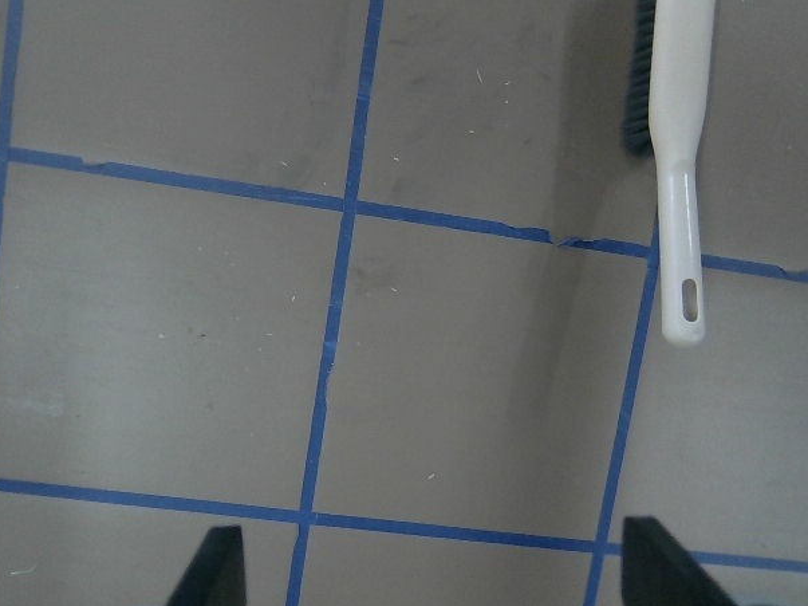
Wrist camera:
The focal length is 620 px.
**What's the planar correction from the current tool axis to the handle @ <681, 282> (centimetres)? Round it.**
right by 18 centimetres / up by 5 centimetres

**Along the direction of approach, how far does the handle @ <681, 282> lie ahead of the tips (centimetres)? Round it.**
24 centimetres

